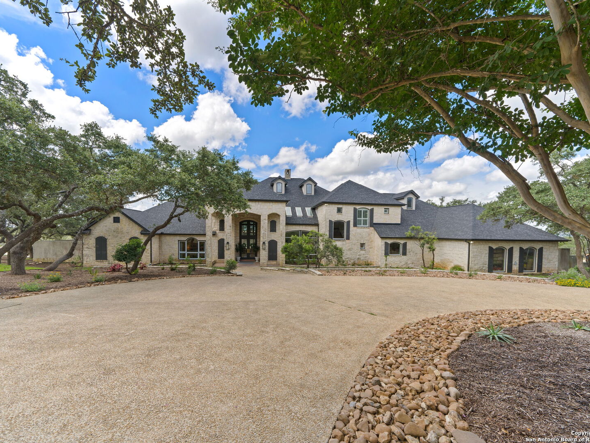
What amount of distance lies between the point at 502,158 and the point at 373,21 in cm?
319

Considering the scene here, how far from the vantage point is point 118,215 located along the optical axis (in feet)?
51.9

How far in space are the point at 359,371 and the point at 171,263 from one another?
16.1 m

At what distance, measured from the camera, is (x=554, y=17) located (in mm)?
2613

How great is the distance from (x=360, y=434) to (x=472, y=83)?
19.8 ft

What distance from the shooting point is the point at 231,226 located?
17.2 meters

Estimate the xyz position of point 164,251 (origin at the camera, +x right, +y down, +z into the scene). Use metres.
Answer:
(-10.44, 2.42, 17.39)

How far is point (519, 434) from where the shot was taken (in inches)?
81.6

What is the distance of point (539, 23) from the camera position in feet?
8.83

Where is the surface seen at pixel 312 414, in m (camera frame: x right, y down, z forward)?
(0.16, 1.99, 2.34)

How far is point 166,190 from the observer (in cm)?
945

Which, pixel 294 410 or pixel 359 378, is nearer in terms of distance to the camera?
pixel 294 410

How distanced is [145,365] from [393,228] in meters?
18.6

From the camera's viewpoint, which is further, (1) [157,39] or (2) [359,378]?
(1) [157,39]

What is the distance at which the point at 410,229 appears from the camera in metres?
17.4

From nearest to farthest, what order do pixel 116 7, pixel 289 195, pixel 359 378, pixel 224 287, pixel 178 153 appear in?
pixel 359 378 < pixel 116 7 < pixel 224 287 < pixel 178 153 < pixel 289 195

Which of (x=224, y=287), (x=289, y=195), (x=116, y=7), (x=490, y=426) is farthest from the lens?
(x=289, y=195)

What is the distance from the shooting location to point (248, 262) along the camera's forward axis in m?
18.9

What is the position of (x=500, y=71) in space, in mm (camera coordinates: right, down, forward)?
(2730, -1999, 3203)

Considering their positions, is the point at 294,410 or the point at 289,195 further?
the point at 289,195

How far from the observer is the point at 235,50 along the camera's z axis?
3274 mm

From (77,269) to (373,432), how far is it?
18.6m

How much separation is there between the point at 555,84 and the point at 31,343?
846cm
